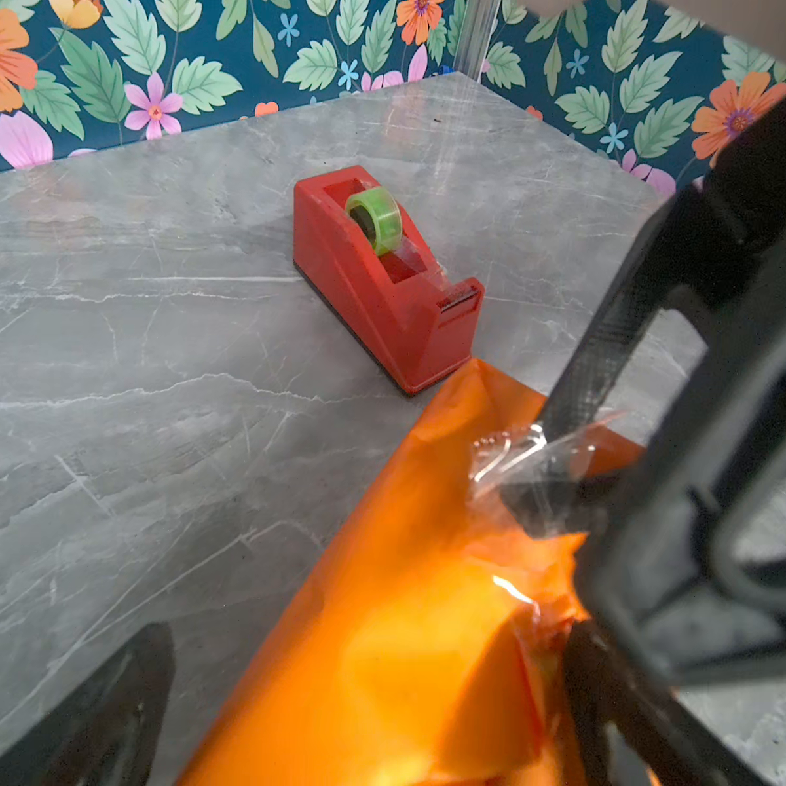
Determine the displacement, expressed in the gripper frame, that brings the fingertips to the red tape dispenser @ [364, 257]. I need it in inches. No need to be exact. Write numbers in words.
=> left by zero inches, then up by one inch, then forward by nine inches
